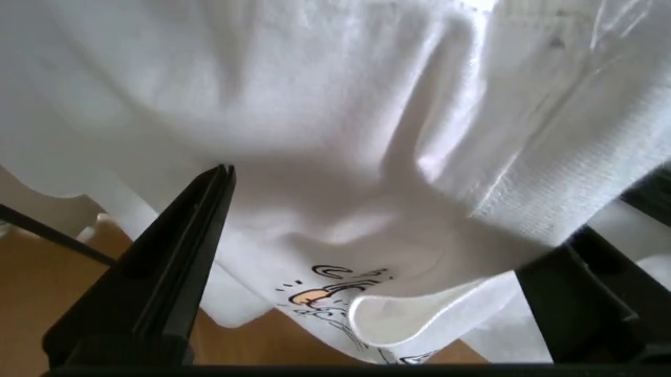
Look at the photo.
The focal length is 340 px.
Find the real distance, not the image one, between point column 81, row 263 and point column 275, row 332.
76.3 cm

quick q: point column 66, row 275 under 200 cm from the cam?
Yes

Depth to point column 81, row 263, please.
123.8 cm

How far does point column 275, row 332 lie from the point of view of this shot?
115.9 cm

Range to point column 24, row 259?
124.9 cm

